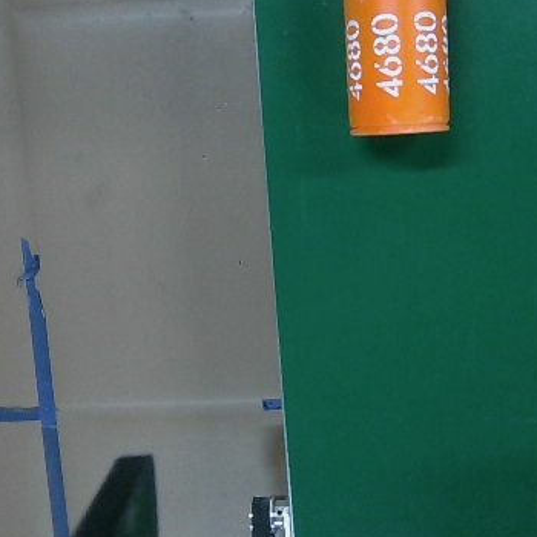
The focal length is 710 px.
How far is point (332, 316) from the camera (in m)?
0.360
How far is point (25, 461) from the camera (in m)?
0.455
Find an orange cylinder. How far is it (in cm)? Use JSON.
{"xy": [396, 36], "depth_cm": 30.2}
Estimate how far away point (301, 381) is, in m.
0.365
